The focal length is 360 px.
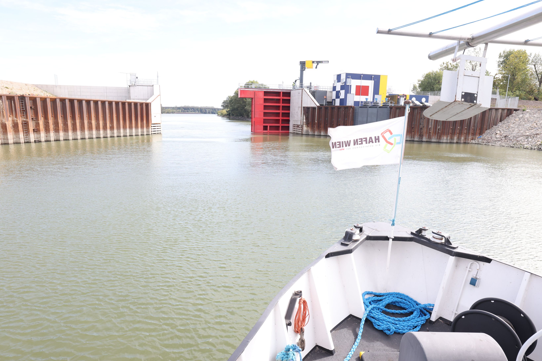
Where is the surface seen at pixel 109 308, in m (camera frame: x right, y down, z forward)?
(-2.73, 2.16, 5.88)

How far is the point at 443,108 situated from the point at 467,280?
11.7 ft

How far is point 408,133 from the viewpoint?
3950 cm

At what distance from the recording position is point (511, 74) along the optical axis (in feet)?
206

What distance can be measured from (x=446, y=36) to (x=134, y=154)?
21.8 m

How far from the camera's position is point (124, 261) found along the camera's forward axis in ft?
25.0

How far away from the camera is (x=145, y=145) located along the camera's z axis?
31671 millimetres

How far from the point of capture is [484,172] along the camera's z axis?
67.0ft

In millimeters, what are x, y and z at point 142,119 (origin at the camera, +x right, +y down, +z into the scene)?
(-15074, -7161, 41488)

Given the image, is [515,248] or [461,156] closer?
[515,248]

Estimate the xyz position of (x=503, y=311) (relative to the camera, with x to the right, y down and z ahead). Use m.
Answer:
(2.52, 1.43, 3.88)

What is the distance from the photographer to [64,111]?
107 ft

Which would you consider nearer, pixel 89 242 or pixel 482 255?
pixel 482 255

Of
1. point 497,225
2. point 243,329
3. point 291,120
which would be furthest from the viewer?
point 291,120

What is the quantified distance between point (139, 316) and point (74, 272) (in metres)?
2.30

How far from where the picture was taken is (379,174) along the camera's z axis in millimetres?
19374

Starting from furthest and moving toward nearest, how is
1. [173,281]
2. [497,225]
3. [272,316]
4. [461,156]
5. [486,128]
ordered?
[486,128] > [461,156] > [497,225] > [173,281] > [272,316]

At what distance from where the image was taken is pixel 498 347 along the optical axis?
2.83 meters

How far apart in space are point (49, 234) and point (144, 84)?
146 ft

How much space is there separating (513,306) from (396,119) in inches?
109

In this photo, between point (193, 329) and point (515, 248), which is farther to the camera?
point (515, 248)

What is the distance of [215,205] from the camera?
12196mm

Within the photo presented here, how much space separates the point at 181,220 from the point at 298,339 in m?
7.36
